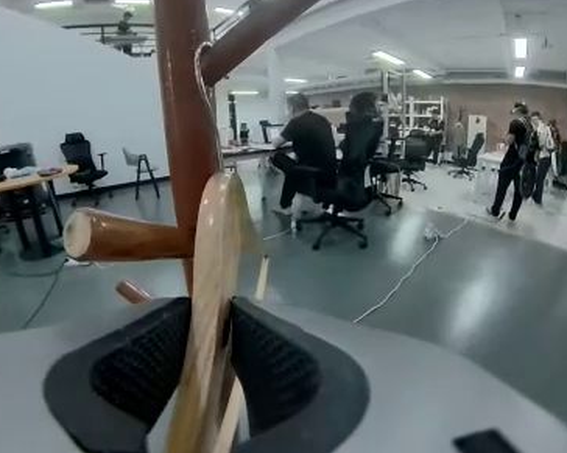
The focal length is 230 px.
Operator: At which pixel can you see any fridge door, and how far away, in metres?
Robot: fridge door not found
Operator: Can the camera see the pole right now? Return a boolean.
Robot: true
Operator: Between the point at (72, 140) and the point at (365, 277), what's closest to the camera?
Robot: the point at (365, 277)
